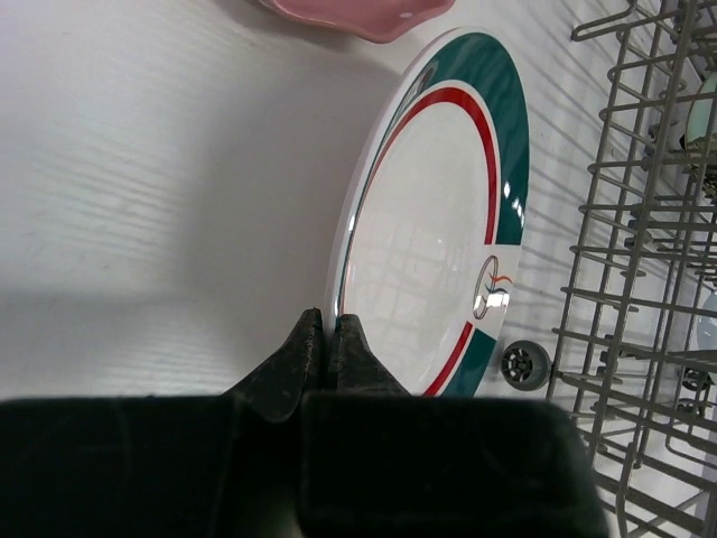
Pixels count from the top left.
How far into the scene is the surface at 402,37, counting from the camera? A rough figure will do. Reply in plain English.
Answer:
About 23cm from the camera.
hey which is further back, the surface at 137,27 or the surface at 403,295
Reply in plain English.
Answer:
Farther: the surface at 403,295
The surface at 692,287 and the surface at 513,104: which of them is farther from the lens? Reply in plain English.
Answer:
That would be the surface at 692,287.
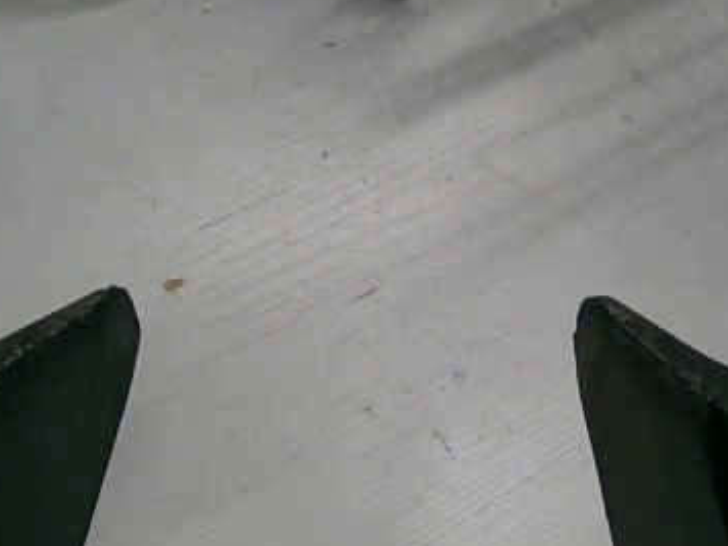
How far into the scene is the surface at 212,230, counting from the camera? A rough figure will do. Reply in plain English.
Answer:
About 28cm from the camera.
hey which is further back, the surface at 81,317 or the surface at 667,319
Reply in plain English.
Answer:
Farther: the surface at 667,319
The surface at 183,298 and the surface at 685,384: which of them is farther from the lens? Reply in plain English.
Answer:
That would be the surface at 183,298.
